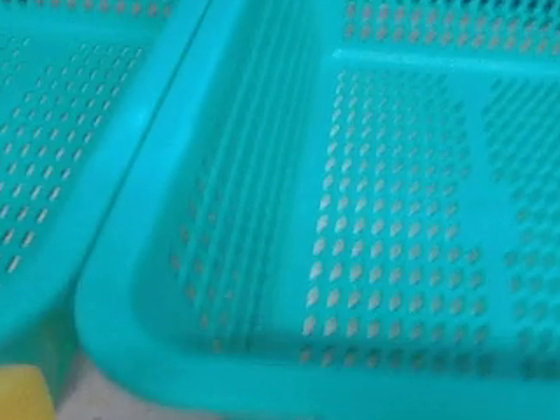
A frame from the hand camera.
**Question:** what is distance of the surface at <553, 233> to the camera
I need it in cm. A rough figure will do.
**Answer:** 32

**Question:** Is the surface at <109, 392> less than 20 centimeters out from the lens?
**Answer:** No.

**Question:** From where the camera stands, is the surface at <331, 377> or the surface at <102, 60> closer?
**Answer:** surface at <331, 377>

**Question:** How much distance lies between the surface at <102, 60> and the surface at <343, 76>, point to point? I need it in cm. A rough figure will do.
**Answer:** 15

**Question:** From this vantage point, how far off is the surface at <268, 314>? I need it in cm. A rough figure will do.
**Answer:** 28

**Question:** So how far away from us is the surface at <287, 296> in this picture? I need it in cm. A rough figure will do.
**Answer:** 30

**Question:** What depth would a depth sensor at the camera report for the surface at <343, 76>? I need it in cm. A rough figure will do.
**Answer:** 42

